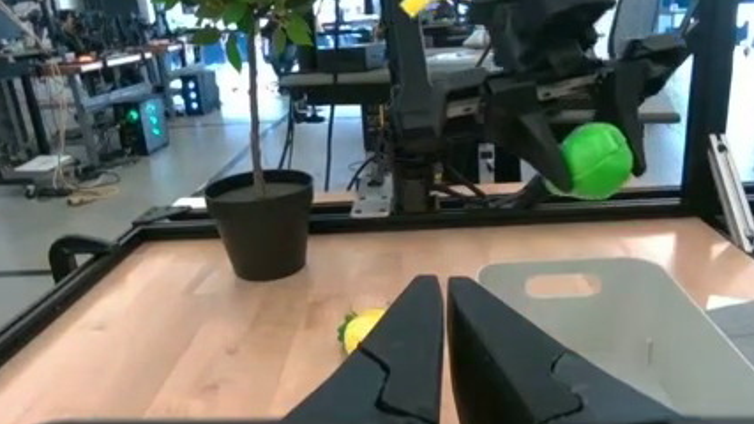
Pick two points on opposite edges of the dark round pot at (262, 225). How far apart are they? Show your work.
True size ≈ 9.5 cm
Edge pixels: (219, 231), (308, 220)
Size in pixels = √((308 − 219)² + (231 − 220)²) = 90 px
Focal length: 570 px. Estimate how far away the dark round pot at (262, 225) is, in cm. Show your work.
Distance from the camera = focal length × true size ÷ size in pixels = 570 × 9.5 ÷ 90 = 60.2 cm
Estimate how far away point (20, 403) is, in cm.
44.4
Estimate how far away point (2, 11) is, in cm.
378.1
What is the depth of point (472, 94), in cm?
39.8
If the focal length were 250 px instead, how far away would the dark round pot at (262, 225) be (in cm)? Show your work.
Distance from the camera = focal length × true size ÷ size in pixels = 250 × 9.5 ÷ 90 = 26.4 cm
